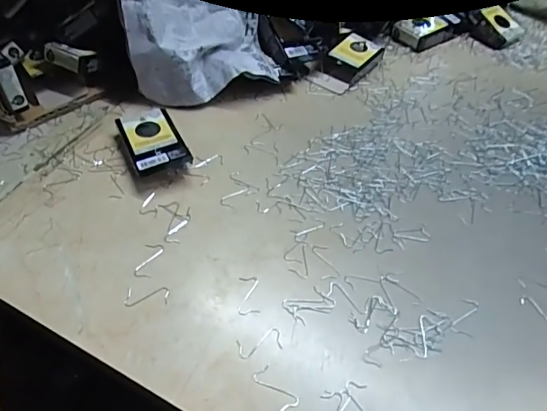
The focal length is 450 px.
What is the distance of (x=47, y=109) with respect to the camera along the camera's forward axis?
488 mm

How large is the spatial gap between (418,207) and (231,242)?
18.7 cm

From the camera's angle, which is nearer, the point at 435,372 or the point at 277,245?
the point at 435,372

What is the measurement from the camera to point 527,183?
18.98 inches

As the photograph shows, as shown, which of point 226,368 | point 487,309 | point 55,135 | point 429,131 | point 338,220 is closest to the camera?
point 226,368

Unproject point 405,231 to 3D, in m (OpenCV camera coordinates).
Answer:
(0.122, 0.024, 0.426)

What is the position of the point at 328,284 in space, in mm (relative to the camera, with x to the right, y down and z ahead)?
(45, 67, 381)

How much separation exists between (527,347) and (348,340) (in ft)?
0.458

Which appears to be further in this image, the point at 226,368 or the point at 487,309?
the point at 487,309

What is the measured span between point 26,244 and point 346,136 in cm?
34.3

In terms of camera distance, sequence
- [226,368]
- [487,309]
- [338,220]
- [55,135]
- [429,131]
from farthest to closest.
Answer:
[429,131] > [55,135] > [338,220] > [487,309] > [226,368]

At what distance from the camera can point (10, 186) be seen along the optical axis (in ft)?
1.384

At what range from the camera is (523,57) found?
648 mm

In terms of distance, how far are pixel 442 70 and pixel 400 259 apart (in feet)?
1.071

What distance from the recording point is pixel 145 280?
36.9 cm

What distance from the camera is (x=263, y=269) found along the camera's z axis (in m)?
0.384

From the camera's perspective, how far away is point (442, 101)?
1.850 feet

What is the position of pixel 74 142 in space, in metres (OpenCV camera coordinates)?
(-0.215, -0.068, 0.469)

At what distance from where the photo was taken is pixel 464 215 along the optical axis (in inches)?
17.58

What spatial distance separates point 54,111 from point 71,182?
11.4 cm

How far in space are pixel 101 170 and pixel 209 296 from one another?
18.2 cm

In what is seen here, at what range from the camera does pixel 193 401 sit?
31.0cm
